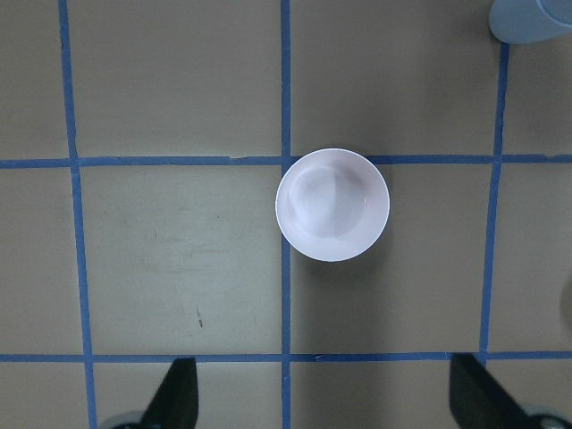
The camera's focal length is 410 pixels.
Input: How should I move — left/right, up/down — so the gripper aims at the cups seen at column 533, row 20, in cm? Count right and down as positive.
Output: [21.6, -21.6]
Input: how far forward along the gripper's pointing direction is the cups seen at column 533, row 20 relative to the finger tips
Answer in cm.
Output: 24.6
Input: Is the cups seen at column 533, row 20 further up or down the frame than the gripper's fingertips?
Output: up
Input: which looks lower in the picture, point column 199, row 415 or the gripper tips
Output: point column 199, row 415
